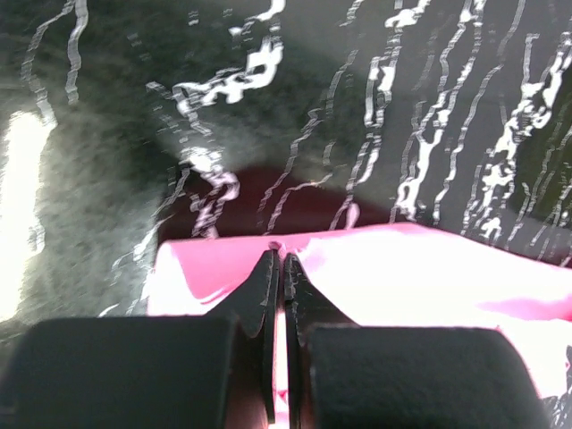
### What's the distance from my viewpoint to pixel x=327, y=45 (m)? Reply in plain English.
Pixel x=327, y=45 sits about 0.209 m away.

### Measured from the camera, is pixel x=509, y=170 farther than pixel x=265, y=121? Answer yes or no.
yes

### Not the pixel distance, the real one: how far is pixel x=542, y=239 from pixel x=250, y=130 (m)? Reply in plain English.
Around 0.382 m, point to point.

